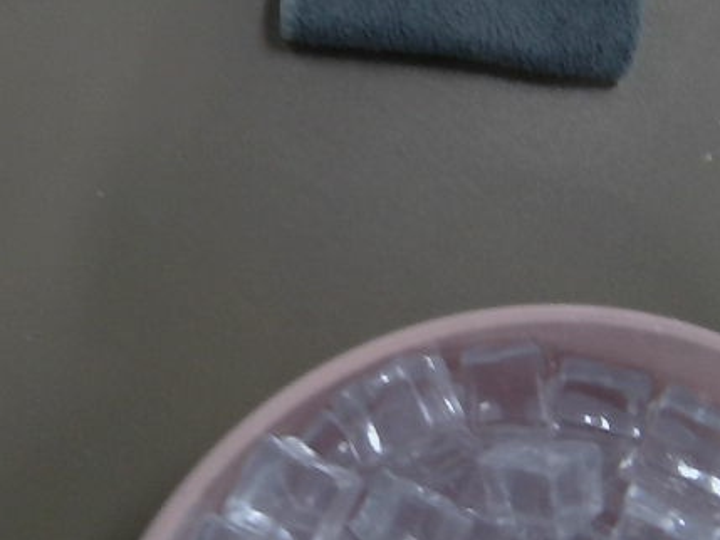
- Locate any ice and estimate the distance from the camera (m).
- (490, 522), 0.207 m
